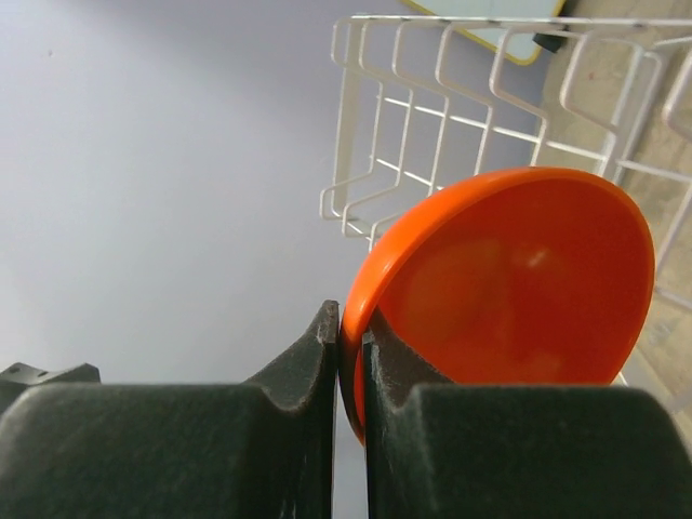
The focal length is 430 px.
Measured from the camera, the surface at x=190, y=390 is 35 mm away.
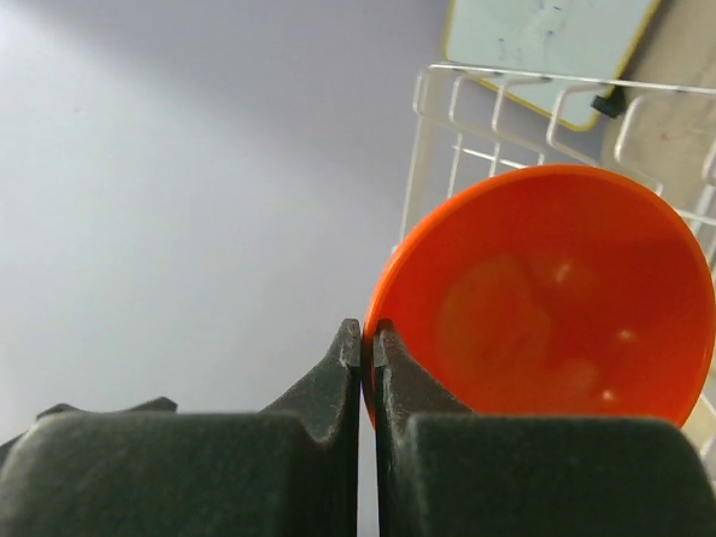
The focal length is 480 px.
Measured from the camera, the surface at x=151, y=488 is 32 mm away.
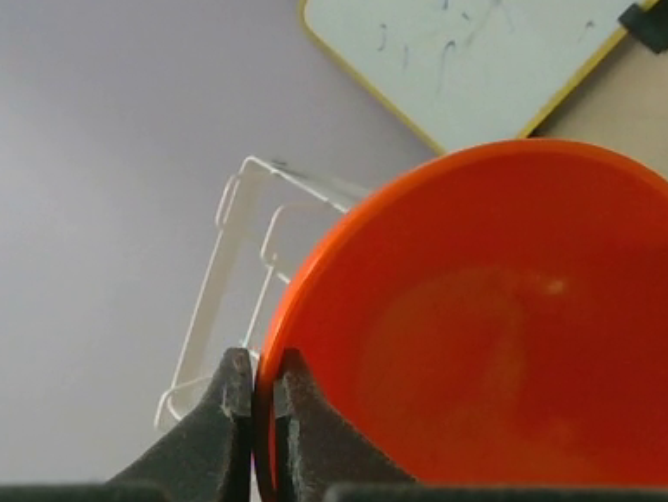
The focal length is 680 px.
Measured from the camera, the surface at x=217, y=379 is 118 mm away.
